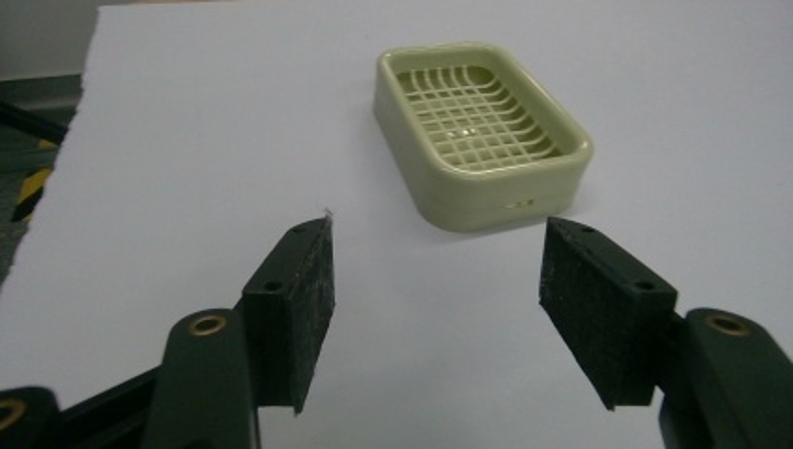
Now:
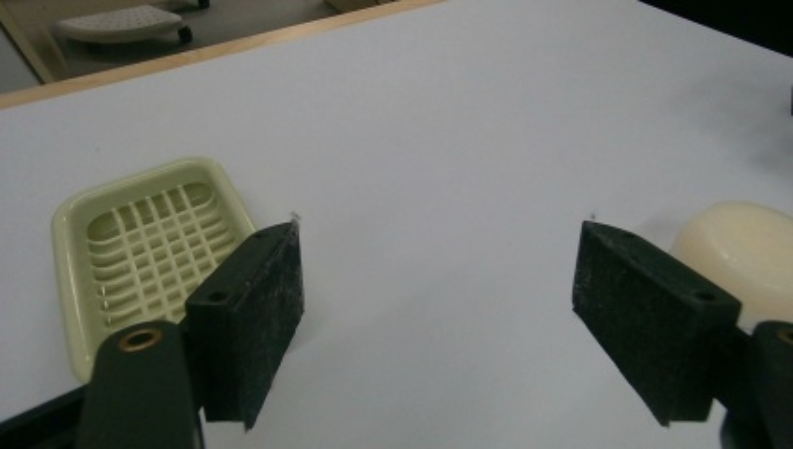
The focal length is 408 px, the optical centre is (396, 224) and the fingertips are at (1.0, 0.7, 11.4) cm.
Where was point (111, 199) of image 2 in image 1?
[414, 61]
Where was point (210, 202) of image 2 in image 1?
[491, 85]
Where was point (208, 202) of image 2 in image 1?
[489, 85]
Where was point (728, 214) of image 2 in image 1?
out of view
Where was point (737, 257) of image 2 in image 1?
out of view
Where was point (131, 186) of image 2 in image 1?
[432, 54]
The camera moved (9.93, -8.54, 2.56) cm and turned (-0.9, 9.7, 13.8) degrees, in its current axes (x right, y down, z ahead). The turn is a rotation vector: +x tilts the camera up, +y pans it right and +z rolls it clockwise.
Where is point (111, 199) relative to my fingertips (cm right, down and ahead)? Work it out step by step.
In image 1: (414, 61)
Lens distortion: small
With the camera's turn undone = (414, 61) rotated by (0.9, -9.7, -13.8) degrees = (304, 60)
Disparity in x = 304 - 111 = 193 px
Pixels from centre = 304 - 396 = -92 px
Depth = (focal length × move right - pixels from centre × move ahead) / disparity = (408 × 9.93 - (-92) × 2.56) / 193 = (4051.44 - (-235.52)) / 193 = 4286.96 / 193 = 22.2 cm
Right of the camera ≈ -15.7 cm
Down from the camera ≈ -1.4 cm
Offset = (right, down, depth) - fingertips = (-15.7, -1.4, 22.2) - (1.0, 0.7, 11.4) = (-16.7, -2.1, 10.8) cm
Between the fingers? no
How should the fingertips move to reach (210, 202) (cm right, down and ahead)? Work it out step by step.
In image 1: (491, 85)
Lens distortion: small
With the camera's turn undone = (491, 85) rotated by (0.9, -9.7, -13.8) degrees = (385, 70)
Disparity in x = 385 - 210 = 175 px
Pixels from centre = 385 - 396 = -11 px
Depth = (focal length × move right - pixels from centre × move ahead) / disparity = (408 × 9.93 - (-11) × 2.56) / 175 = (4051.44 - (-28.16)) / 175 = 4079.6 / 175 = 23.3 cm
Right of the camera = (x - centre x) × depth / focal length = (210 - 396) × 23.3 / 408 = -10.6 cm
Down from the camera = (y - centre y) × depth / focal length = (202 - 224) × 23.3 / 408 = -1.3 cm
Offset = (right, down, depth) - fingertips = (-10.6, -1.3, 23.3) - (1.0, 0.7, 11.4) = (-11.6, -2.0, 11.9) cm
Between the fingers? no
